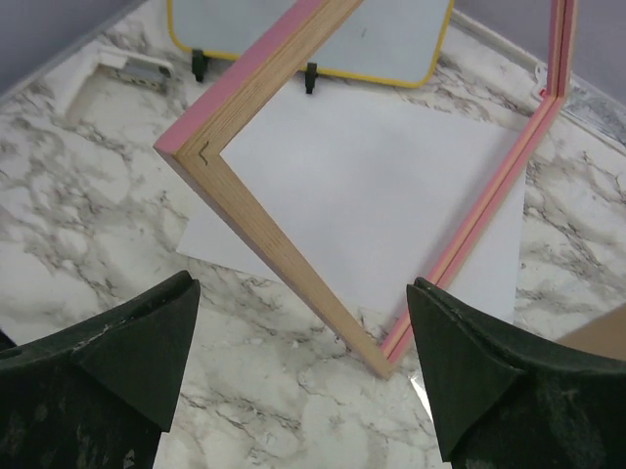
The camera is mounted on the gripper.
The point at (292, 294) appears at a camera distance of 43.0 centimeters.
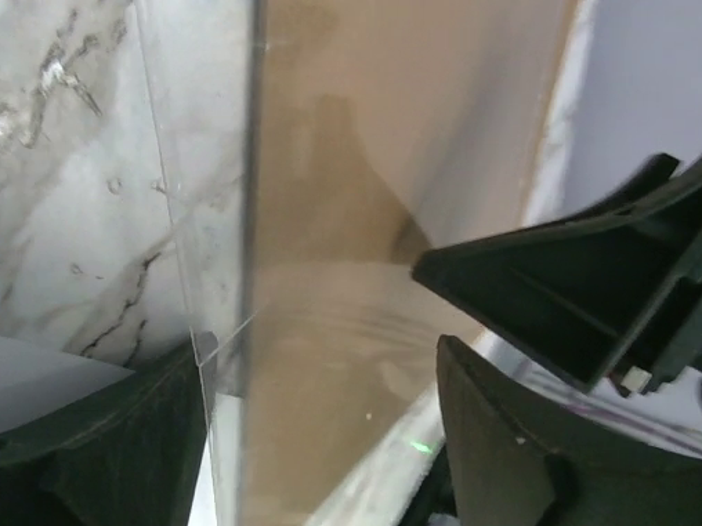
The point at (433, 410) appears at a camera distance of 39.4 centimeters.
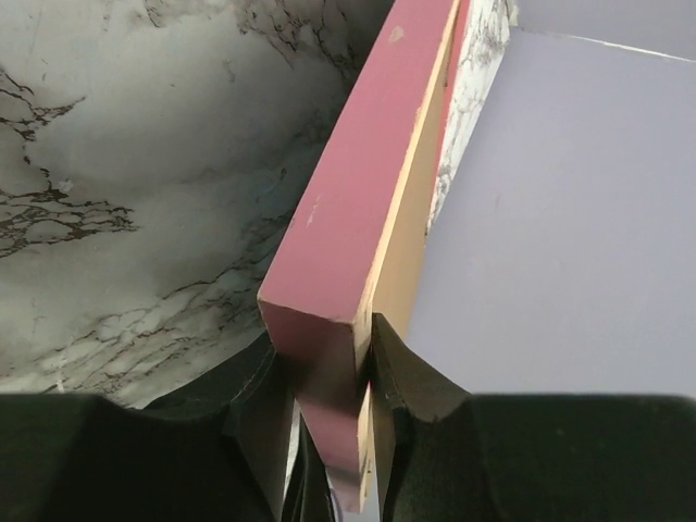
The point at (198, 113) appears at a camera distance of 19.0 centimeters.
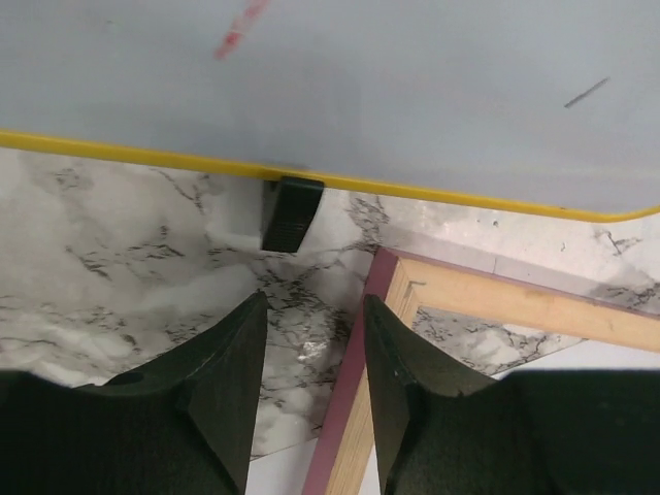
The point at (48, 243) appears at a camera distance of 13.1 centimeters.
